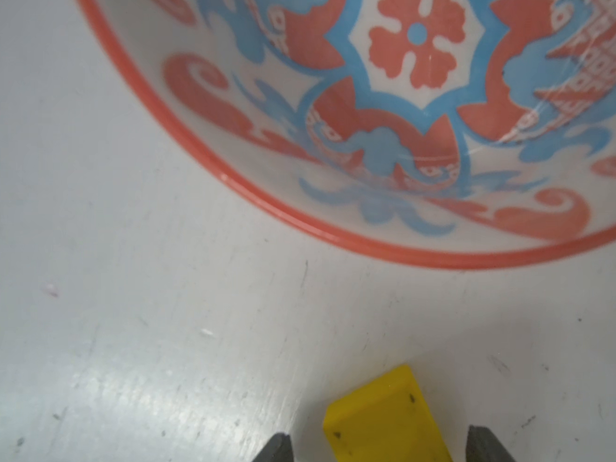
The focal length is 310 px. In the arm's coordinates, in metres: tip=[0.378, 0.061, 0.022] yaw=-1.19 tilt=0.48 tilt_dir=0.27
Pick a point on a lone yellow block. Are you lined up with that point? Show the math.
Lone yellow block: at (398, 455)
Spot straight below the gripper: (373, 447)
Error right in the image: about 0.007 m
Error up in the image: about 0.001 m
Image right, in the arm's axes = (cos(yaw), sin(yaw)) = (cos(-1.19), sin(-1.19)) = (0.372, -0.928)
Image up, in the arm's axes = (-sin(yaw), cos(yaw)) = (0.928, 0.372)
Move = error right * image right + error up * image up = 0.007 * (0.372, -0.928) + 0.001 * (0.928, 0.372) = (0.004, -0.006) m
New position = tip + move = (0.378, 0.061) + (0.004, -0.006) = (0.382, 0.055) m
Length of the move = sqrt(0.004^2 + (-0.006)^2) = 0.007 m
Lined up (within 0.02 m)? 0.007 < 0.02, so yes
